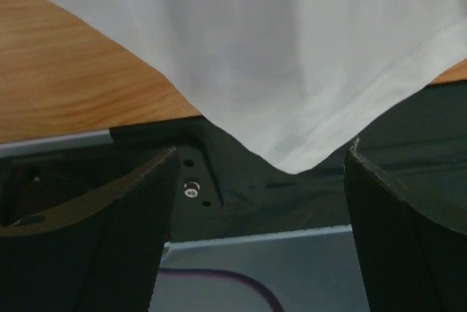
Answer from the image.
1. What's the spacing between the jaw tips and the white cloth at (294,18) in cm? Roughly is fine.
7
